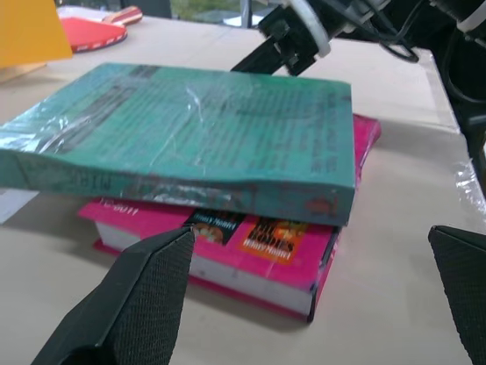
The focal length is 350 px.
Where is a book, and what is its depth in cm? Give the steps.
Location: (209, 139)
Edges: (18, 116), (352, 155)
Span in pixels = √((352 − 18)² + (155 − 116)²) = 336 px
Physical span ≈ 23.3 cm
Depth = focal length × physical span ÷ span in pixels = 350 × 23.3 ÷ 336 = 24.3 cm
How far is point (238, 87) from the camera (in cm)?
29.8
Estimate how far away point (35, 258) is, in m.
0.217
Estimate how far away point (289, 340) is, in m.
0.186
